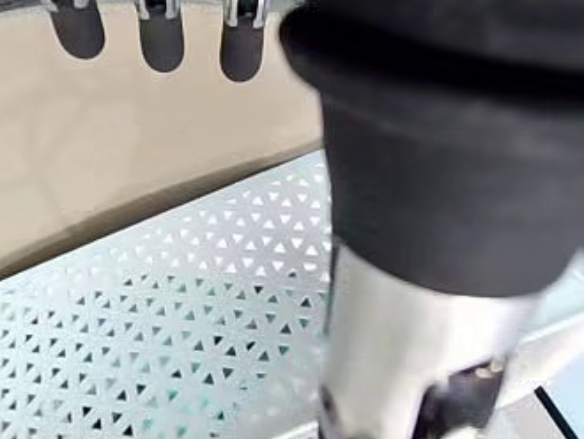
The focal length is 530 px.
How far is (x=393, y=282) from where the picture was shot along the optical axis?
0.069 m

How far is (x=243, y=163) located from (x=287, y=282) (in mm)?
68

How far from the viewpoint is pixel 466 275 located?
0.066 m

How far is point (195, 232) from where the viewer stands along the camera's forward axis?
0.893 feet

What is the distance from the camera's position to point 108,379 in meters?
0.246

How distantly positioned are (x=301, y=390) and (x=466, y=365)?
153mm

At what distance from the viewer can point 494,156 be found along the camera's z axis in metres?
0.054

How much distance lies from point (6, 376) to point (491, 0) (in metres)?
0.281

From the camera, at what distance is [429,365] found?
77mm

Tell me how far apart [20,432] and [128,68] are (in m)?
0.176

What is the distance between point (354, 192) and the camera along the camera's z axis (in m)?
0.066

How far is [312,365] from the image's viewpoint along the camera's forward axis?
0.228 metres

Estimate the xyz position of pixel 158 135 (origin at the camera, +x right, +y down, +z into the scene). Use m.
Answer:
(-0.062, -0.039, 0.241)

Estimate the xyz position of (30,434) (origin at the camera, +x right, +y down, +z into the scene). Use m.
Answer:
(-0.122, 0.100, 0.245)

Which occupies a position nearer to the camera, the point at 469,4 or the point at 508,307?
the point at 469,4

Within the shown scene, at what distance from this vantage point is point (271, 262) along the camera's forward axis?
0.256 m

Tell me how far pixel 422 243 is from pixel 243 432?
0.176 meters

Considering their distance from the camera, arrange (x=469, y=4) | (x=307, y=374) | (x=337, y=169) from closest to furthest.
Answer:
(x=469, y=4) < (x=337, y=169) < (x=307, y=374)

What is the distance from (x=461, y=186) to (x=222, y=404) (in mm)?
191

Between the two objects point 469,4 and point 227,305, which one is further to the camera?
point 227,305

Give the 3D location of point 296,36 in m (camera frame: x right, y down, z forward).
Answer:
(0.000, -0.021, 0.059)

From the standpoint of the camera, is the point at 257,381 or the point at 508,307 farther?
the point at 257,381

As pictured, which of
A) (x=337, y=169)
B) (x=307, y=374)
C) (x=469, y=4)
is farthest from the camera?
(x=307, y=374)
